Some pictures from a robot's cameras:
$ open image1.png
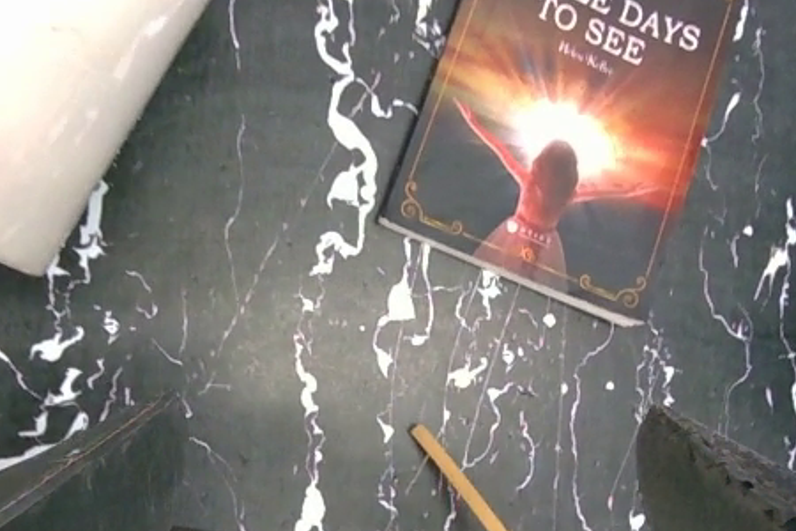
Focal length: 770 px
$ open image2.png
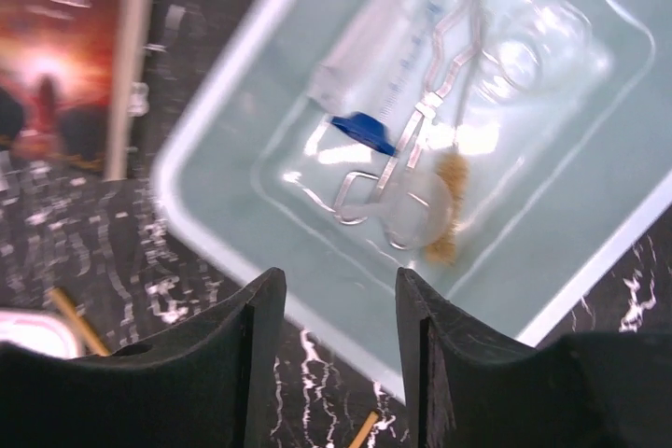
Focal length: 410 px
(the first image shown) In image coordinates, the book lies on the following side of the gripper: right.
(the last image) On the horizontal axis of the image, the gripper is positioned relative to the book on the right.
